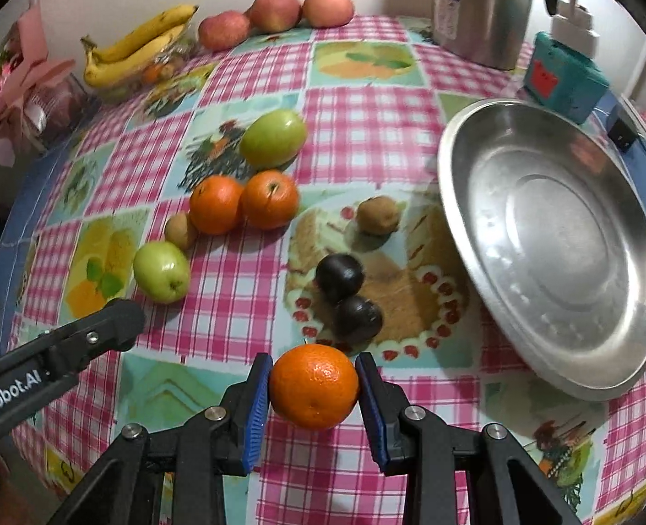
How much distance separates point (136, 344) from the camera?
16.8 cm

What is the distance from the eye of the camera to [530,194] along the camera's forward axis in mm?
173

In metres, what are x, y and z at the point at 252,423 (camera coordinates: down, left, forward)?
(0.046, 0.020, 0.069)

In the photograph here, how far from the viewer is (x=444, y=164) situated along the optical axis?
151 mm

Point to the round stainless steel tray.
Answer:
(555, 259)

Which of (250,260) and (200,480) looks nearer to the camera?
(200,480)

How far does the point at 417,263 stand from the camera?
6.51 inches

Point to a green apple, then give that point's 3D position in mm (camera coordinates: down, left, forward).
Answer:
[162,271], at (4, 95, 148)

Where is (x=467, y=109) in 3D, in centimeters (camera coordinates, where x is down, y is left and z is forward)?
(-11.6, -10.8, 16.7)

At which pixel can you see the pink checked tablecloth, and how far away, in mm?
(371, 120), 214 mm

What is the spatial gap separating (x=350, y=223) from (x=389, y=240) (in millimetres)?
27

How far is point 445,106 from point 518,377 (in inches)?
8.99

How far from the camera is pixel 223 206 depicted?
0.166 metres

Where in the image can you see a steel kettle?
[478, 17]

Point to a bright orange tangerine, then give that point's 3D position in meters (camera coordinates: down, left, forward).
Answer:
[314,386], at (0.044, 0.003, 0.093)

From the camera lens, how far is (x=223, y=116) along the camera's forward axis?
0.802ft

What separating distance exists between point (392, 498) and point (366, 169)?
0.212 meters

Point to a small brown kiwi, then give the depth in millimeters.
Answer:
(378, 214), 158 millimeters

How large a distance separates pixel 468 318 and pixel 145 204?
0.893ft

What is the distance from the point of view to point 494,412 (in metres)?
0.123

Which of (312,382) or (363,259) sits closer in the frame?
(312,382)

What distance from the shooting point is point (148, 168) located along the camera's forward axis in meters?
0.237

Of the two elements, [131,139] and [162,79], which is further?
[162,79]
